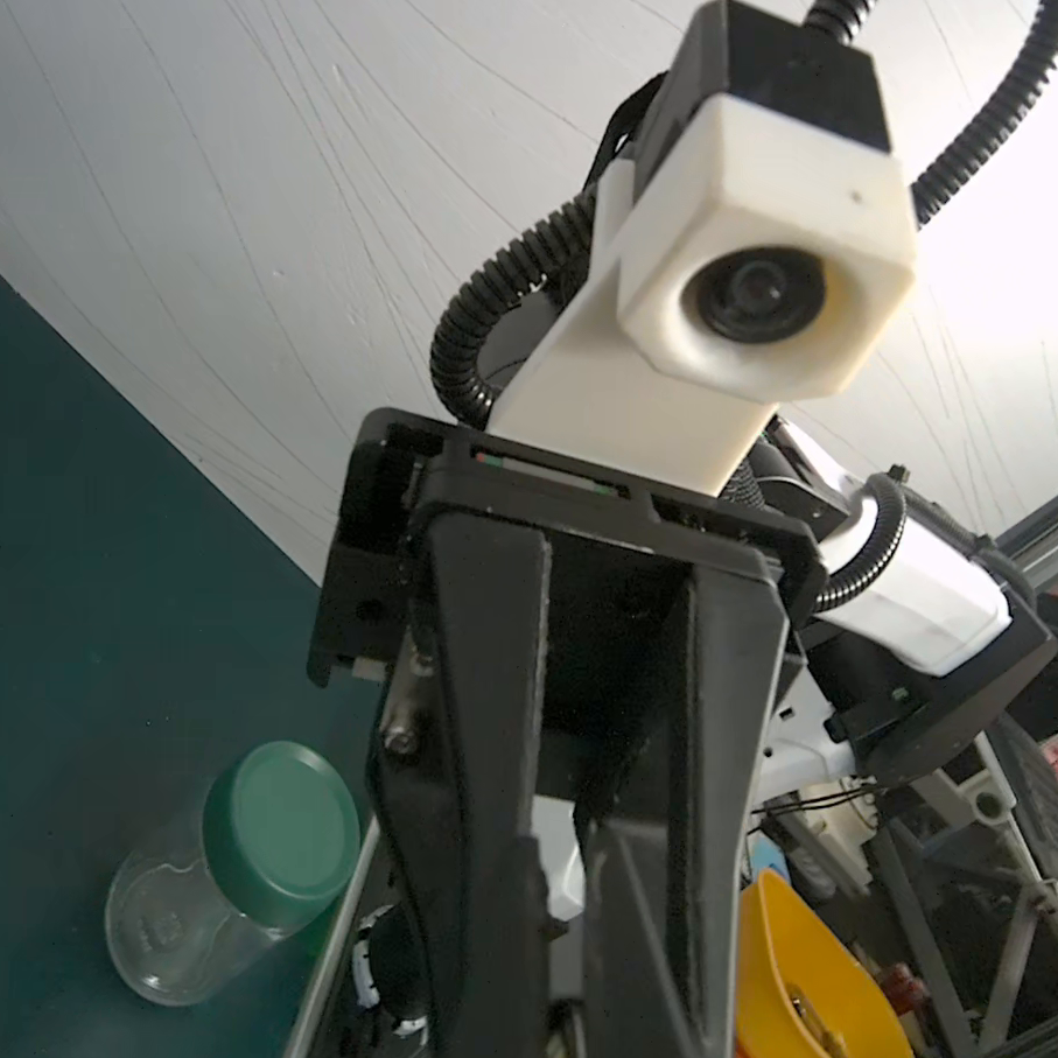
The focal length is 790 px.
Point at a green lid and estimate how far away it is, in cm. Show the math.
Pixel: (277, 808)
Edges: (226, 770), (334, 897)
Apparent size = √((334 − 226)² + (897 − 770)²) = 167 px
Real size ≈ 8.0 cm
Distance from the camera = focal length × real size / apparent size = 790 × 8.0 / 167 = 37.8 cm
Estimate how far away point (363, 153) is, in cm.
66.0
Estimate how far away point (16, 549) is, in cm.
50.2
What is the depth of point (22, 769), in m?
0.424
